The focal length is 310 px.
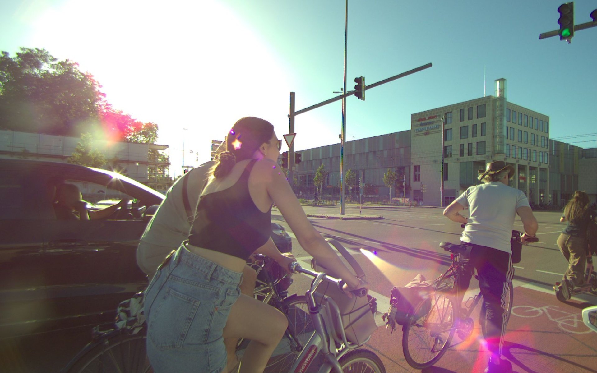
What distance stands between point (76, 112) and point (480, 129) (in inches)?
2852

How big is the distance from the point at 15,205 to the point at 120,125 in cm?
6846

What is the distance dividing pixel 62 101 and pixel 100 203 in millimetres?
57593

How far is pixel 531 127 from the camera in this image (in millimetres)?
69078

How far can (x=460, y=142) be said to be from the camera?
63405 millimetres

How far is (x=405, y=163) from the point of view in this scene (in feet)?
243

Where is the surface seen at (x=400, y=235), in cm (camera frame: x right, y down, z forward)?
(325, 147, 1003)

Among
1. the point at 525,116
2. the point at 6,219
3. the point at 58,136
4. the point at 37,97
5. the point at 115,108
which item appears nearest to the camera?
the point at 6,219

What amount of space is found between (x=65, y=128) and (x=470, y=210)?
56.4 meters

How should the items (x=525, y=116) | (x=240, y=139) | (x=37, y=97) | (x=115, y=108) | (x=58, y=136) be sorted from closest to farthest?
(x=240, y=139), (x=58, y=136), (x=37, y=97), (x=115, y=108), (x=525, y=116)

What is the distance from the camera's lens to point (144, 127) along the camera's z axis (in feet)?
227

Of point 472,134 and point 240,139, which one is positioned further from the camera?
point 472,134

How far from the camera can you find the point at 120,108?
6137 centimetres

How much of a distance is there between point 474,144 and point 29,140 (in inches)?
2852

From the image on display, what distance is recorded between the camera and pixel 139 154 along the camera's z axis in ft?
147

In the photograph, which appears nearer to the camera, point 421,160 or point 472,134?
point 472,134

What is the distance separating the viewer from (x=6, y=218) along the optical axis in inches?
97.5

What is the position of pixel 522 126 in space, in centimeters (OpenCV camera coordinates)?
(4850, -1302, 6687)

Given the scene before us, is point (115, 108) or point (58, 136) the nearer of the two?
point (58, 136)

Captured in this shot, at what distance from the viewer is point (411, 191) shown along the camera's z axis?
72.5 metres

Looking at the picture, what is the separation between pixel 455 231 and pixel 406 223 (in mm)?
11981

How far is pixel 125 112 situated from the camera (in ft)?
208

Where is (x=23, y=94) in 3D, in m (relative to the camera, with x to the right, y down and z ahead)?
(-40.73, -13.37, 44.96)
